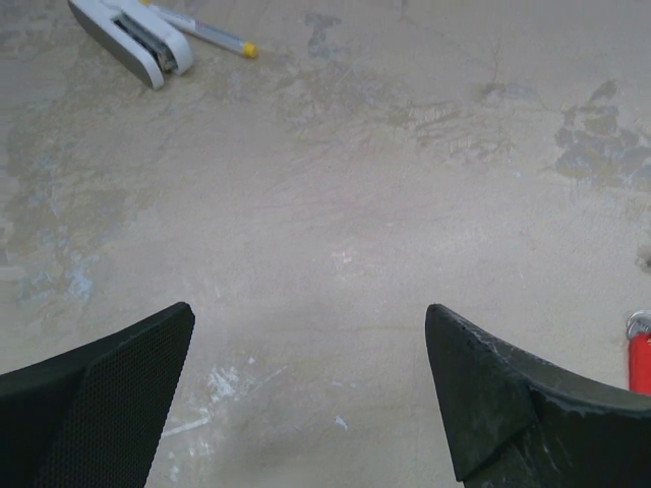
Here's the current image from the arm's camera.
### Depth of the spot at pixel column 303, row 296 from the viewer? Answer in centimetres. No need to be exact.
24

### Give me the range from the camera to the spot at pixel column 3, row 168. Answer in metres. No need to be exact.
0.26

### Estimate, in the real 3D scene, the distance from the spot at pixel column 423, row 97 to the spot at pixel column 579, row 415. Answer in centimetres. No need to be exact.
29

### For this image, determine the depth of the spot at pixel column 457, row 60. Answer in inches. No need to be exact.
13

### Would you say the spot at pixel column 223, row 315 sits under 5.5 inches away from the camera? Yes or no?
No.

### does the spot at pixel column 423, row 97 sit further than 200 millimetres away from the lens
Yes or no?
Yes.

